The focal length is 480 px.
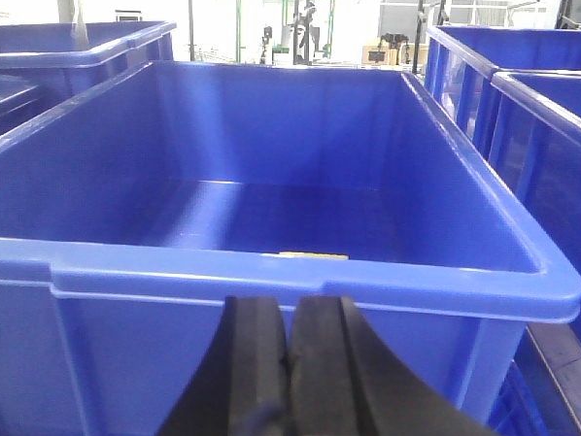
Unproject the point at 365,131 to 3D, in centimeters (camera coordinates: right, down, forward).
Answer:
(10.3, -11.9, 65.9)

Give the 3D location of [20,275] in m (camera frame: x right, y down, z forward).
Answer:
(-0.127, 0.027, 0.229)

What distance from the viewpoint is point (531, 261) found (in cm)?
24.2

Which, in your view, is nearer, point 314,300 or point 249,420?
point 249,420

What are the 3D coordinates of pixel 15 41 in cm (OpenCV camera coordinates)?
(-48.1, -31.0, 83.5)

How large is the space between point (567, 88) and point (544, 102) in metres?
0.169

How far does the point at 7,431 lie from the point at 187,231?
29.9cm

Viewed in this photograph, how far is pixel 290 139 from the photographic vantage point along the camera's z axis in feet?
2.195

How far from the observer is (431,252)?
418 millimetres

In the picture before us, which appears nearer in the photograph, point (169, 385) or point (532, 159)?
point (169, 385)

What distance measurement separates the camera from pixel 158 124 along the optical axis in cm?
65.1

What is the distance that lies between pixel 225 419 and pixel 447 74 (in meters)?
0.940

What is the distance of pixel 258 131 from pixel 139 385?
45.4 cm

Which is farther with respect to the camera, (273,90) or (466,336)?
(273,90)

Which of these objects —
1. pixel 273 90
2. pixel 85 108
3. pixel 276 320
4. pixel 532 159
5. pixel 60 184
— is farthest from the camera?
pixel 273 90

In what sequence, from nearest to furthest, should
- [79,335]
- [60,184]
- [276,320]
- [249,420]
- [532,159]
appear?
[249,420] → [276,320] → [79,335] → [60,184] → [532,159]

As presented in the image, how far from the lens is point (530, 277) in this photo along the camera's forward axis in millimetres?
225

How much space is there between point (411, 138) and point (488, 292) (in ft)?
1.115

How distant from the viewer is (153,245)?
54.0 cm

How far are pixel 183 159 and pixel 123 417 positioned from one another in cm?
45.8

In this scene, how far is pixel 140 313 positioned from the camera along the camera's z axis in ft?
0.786

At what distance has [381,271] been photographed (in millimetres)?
227

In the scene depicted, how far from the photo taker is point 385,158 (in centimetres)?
66.8
